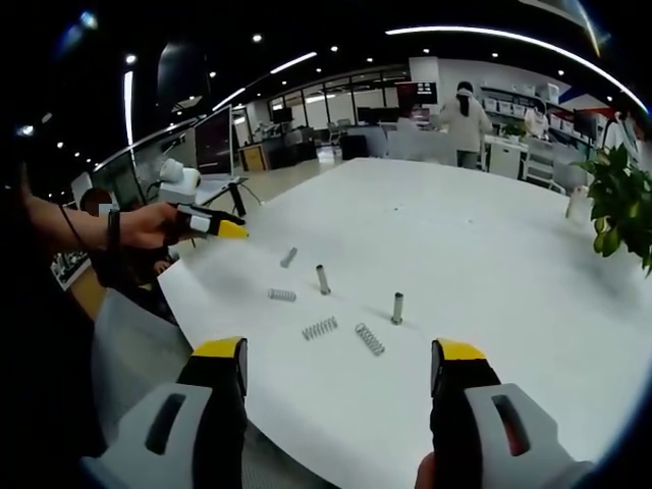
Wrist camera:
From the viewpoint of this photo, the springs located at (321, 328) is 12.2 inches away.
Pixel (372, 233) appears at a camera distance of 19.8 inches.
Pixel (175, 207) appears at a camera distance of 11.2 inches.
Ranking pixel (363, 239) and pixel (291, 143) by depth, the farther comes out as pixel (291, 143).
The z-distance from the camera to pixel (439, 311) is 11.6 inches.
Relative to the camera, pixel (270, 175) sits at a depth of 175.0 inches.
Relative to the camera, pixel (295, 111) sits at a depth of 210.8 inches.
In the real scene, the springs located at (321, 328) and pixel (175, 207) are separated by 12.3 inches, point to point.
